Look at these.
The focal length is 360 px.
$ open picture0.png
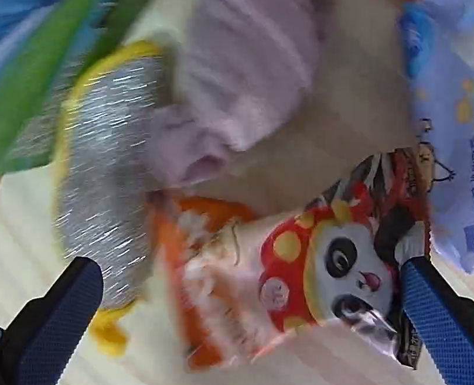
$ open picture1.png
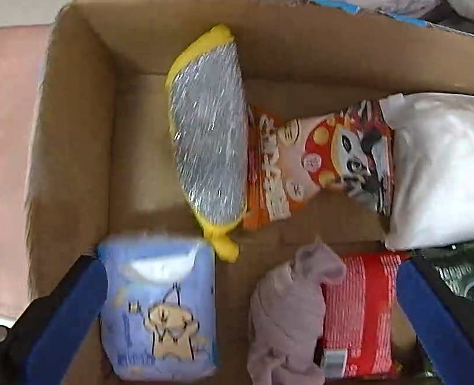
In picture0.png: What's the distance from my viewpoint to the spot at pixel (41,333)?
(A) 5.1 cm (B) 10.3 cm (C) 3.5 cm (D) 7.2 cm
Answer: D
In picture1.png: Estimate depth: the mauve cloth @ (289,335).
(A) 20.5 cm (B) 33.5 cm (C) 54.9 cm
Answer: A
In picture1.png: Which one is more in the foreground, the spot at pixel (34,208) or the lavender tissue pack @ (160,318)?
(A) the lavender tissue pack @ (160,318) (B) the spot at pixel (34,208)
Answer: B
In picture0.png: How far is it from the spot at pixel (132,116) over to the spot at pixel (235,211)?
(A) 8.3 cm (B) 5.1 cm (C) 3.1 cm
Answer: B
